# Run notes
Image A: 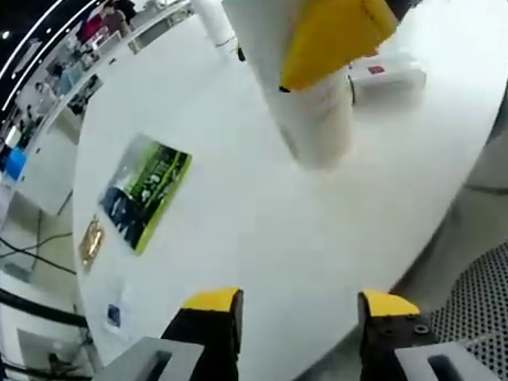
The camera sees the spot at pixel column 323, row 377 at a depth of 10.8 centimeters.
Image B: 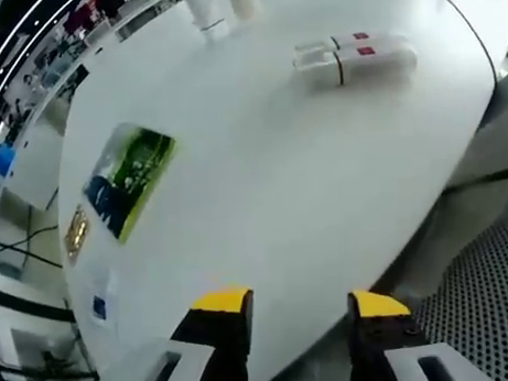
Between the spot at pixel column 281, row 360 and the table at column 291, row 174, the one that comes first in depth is the spot at pixel column 281, row 360.
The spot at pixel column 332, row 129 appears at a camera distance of 17.4 centimeters.
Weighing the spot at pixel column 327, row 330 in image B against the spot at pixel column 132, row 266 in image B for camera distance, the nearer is the spot at pixel column 327, row 330 in image B.
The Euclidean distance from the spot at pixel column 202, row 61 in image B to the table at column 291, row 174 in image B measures 24.9 centimeters.
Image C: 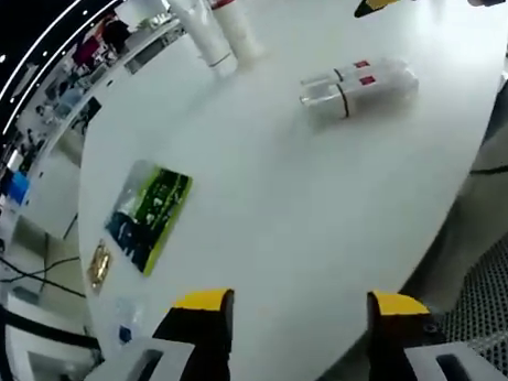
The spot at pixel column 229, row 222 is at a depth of 20.3 centimeters.
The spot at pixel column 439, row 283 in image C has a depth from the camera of 10.8 centimeters.
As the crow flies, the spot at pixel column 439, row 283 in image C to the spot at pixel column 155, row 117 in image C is 47.7 centimeters.
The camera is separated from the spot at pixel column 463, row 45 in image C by 19.2 centimeters.
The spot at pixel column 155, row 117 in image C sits 40.8 centimeters from the camera.
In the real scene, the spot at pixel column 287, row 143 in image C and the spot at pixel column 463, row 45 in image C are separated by 32.9 centimeters, point to point.
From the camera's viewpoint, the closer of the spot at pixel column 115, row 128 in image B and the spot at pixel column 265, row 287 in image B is the spot at pixel column 265, row 287 in image B.
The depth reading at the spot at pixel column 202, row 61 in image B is 30.5 centimeters.
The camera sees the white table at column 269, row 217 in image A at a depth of 17.7 centimeters.
